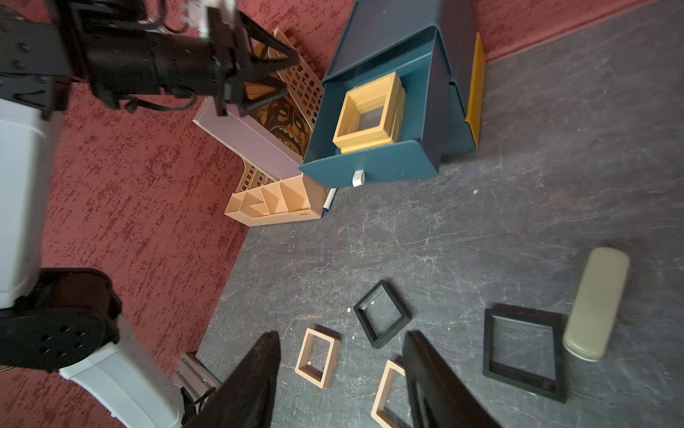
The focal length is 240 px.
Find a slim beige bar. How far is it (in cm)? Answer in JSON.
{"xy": [602, 286], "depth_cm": 23.1}
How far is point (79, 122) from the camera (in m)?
0.549
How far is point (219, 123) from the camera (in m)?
0.480
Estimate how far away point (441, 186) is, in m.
0.432
